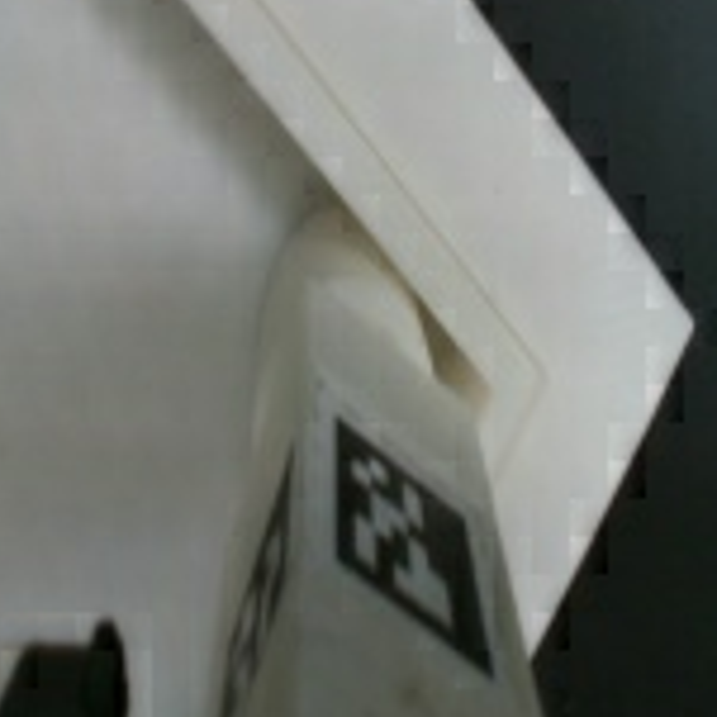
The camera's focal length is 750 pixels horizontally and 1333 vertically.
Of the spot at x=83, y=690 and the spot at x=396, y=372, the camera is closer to the spot at x=83, y=690.
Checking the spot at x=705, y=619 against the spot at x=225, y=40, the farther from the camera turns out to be the spot at x=705, y=619.
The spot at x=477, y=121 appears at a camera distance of 124 millimeters.
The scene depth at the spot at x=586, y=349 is 135 millimeters.
